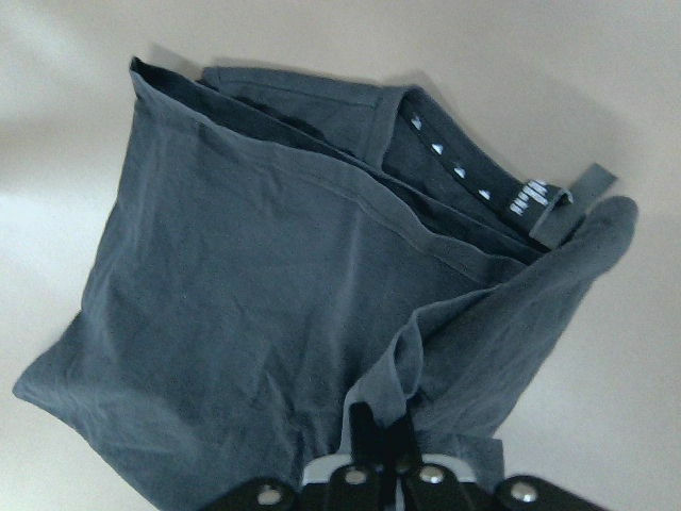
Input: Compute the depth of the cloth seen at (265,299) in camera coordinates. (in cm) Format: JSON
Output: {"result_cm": 35.0}
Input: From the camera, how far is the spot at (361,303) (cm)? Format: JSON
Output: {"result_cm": 31.4}
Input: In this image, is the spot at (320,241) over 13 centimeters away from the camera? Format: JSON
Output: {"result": true}
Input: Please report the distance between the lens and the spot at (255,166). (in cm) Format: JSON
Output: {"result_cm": 33.6}
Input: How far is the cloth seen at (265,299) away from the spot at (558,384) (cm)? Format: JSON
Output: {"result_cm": 19.7}
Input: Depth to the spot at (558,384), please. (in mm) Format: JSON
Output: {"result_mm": 293}
